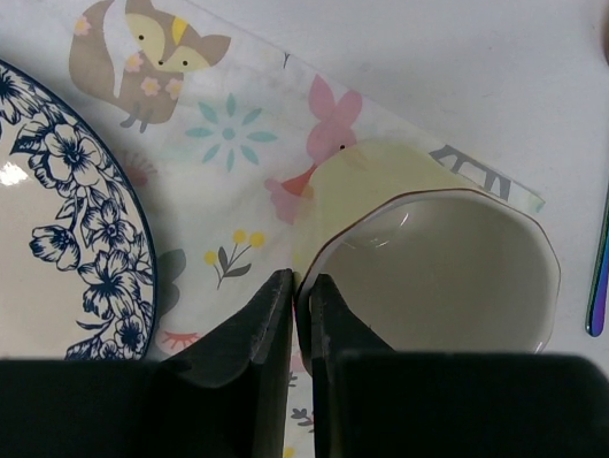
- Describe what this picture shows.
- A black gripper holds the rim of a pale yellow cup over a cloth printed with animals and flowers, with a blue floral-patterned plate on the left and a shiny blue-purple utensil handle on the right.
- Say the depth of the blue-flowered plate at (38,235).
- Approx. 0.221 m.
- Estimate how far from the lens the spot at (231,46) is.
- Approx. 0.215 m.
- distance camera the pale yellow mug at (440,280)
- Approx. 0.193 m.
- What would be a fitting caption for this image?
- A gripper grasps a pale cup beside a floral plate on a patterned cloth.
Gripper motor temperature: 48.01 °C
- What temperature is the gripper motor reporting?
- 48.01 °C
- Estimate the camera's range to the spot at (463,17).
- Approx. 0.224 m.
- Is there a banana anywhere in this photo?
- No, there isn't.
